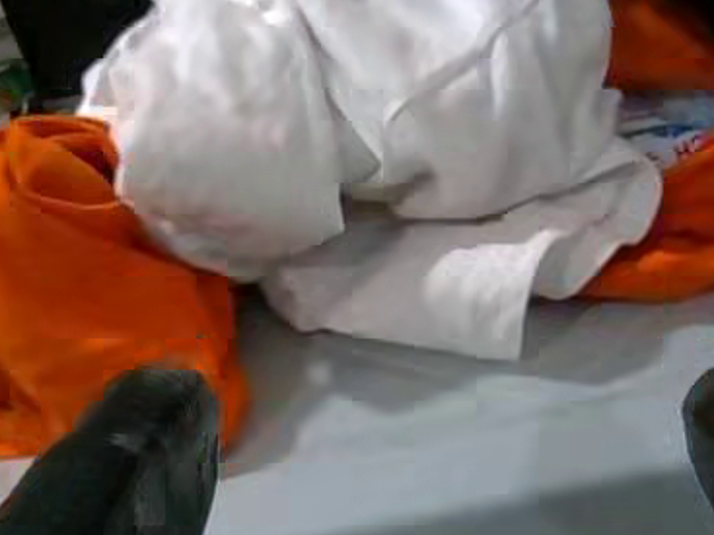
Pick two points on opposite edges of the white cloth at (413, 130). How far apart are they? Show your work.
Real span ≈ 13.5 cm
Endpoints: (115, 130), (611, 130)
Span in pixels = 611 − 115 = 496 px
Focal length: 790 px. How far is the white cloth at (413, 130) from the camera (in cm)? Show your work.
Depth = focal length × real span / span in pixels = 790 × 13.5 / 496 = 21.5 cm
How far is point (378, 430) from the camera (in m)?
0.195
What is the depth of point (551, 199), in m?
0.228
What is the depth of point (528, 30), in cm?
21.8
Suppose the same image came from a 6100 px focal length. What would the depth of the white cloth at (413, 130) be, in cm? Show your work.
Depth = focal length × real span / span in pixels = 6100 × 13.5 / 496 = 166.0 cm
